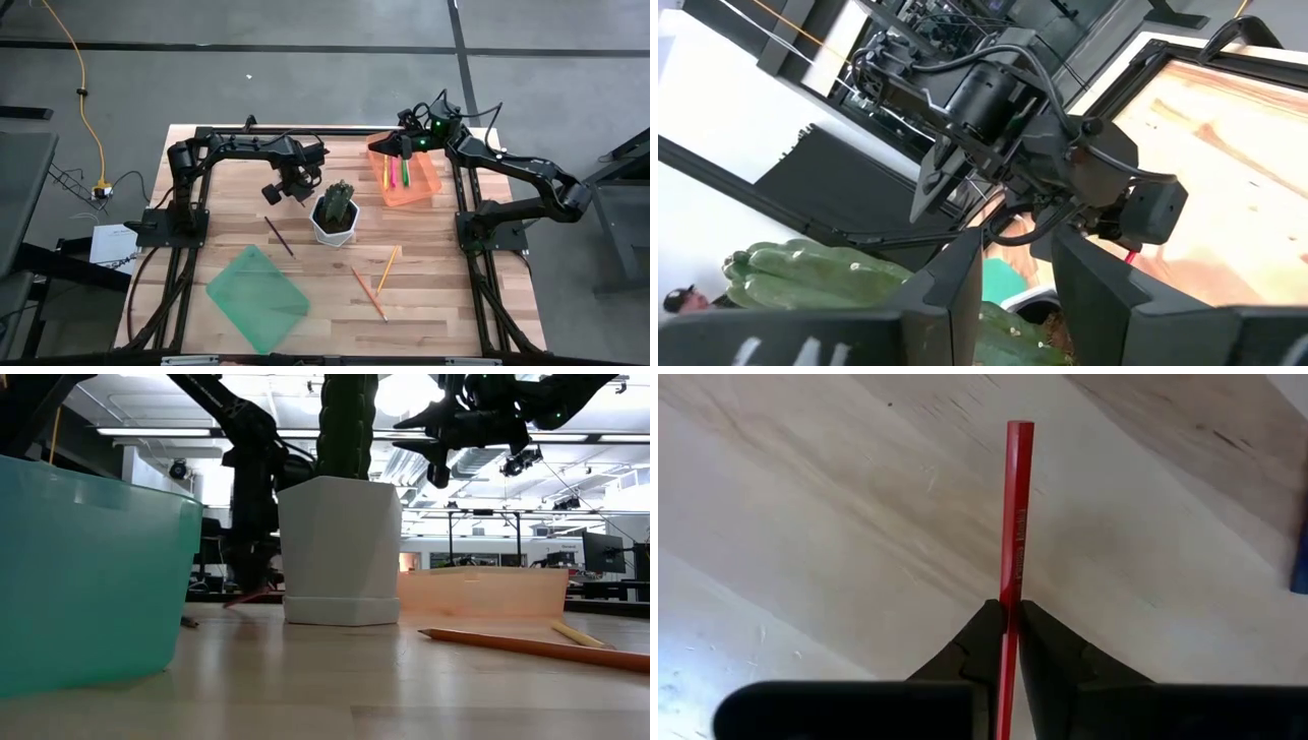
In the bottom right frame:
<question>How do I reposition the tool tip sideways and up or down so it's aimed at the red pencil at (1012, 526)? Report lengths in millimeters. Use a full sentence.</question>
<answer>Centering the claw on the red pencil at (1012, 526) means moving it 2 mm left and 32 mm up.</answer>
